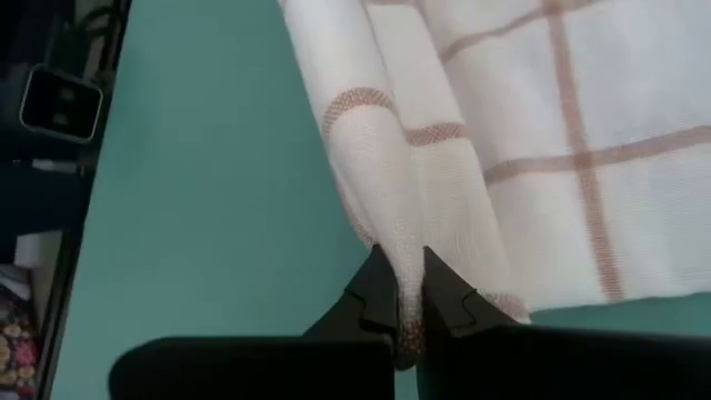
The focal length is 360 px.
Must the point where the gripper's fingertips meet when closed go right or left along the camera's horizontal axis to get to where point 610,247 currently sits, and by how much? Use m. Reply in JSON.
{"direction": "right", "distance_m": 0.091}

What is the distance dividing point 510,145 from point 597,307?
77 mm

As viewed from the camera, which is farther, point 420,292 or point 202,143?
point 202,143

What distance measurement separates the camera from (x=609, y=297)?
0.141 meters

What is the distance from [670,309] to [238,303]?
22.2 centimetres

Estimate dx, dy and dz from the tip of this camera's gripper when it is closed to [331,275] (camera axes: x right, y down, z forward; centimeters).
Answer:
(-2.6, 2.4, 10.1)

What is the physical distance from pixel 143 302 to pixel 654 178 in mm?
312

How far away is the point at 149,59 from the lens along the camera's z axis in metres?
0.294

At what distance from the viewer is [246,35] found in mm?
259

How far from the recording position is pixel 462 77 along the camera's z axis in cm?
17.1

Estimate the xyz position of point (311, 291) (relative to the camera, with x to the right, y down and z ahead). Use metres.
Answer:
(-0.028, 0.053, 0.214)

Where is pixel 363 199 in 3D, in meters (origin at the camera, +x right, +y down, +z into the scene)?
(0.002, -0.001, 0.105)

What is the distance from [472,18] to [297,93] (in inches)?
4.53

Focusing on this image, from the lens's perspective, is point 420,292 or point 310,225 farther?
point 310,225

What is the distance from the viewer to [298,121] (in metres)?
0.232

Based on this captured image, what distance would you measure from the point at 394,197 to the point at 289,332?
146mm

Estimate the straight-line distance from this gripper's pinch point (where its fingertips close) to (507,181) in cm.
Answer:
7.7

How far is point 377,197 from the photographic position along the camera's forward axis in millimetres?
103

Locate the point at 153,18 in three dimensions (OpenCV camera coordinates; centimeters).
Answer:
(-17.0, -15.2, 29.7)

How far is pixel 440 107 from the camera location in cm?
13.6

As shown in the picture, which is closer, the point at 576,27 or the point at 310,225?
the point at 576,27

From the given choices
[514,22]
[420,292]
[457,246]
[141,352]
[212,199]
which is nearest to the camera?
[141,352]

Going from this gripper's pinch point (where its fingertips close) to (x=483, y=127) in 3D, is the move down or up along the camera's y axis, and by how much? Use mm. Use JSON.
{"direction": "up", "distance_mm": 52}

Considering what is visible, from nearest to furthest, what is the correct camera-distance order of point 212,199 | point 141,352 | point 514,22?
point 141,352 < point 514,22 < point 212,199

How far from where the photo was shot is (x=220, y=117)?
25.8 cm

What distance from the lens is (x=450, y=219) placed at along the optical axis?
12.0cm

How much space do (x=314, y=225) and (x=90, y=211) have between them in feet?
0.697
